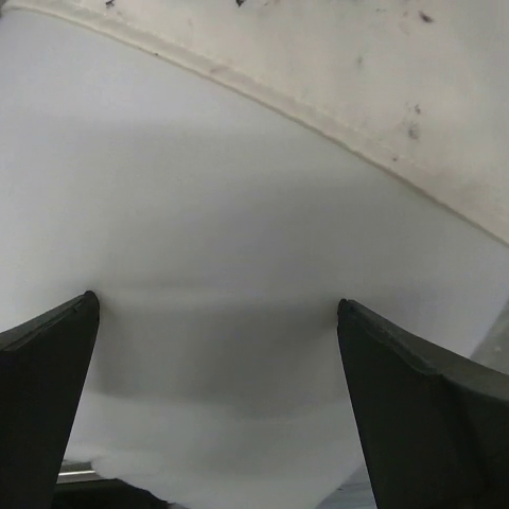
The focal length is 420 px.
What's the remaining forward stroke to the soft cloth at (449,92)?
49 mm
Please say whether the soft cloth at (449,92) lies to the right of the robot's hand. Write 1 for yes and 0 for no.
1
